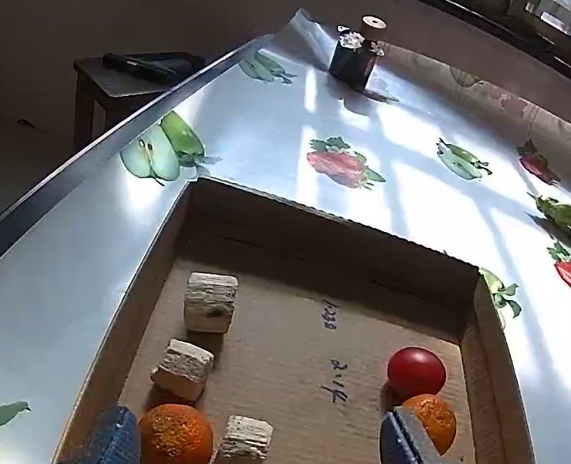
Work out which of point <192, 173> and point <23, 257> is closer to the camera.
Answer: point <23, 257>
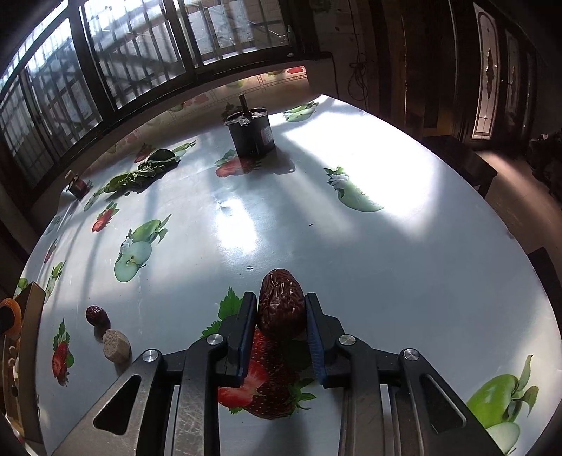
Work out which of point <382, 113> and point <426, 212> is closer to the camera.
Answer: point <426, 212>
